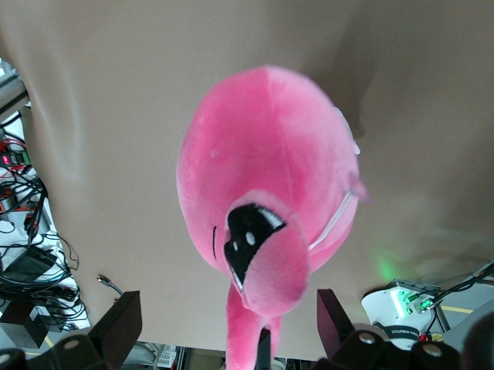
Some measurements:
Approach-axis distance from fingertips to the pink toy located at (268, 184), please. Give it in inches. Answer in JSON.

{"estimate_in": 1.7}

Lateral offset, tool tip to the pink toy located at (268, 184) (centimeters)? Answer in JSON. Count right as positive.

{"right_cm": 2.4}

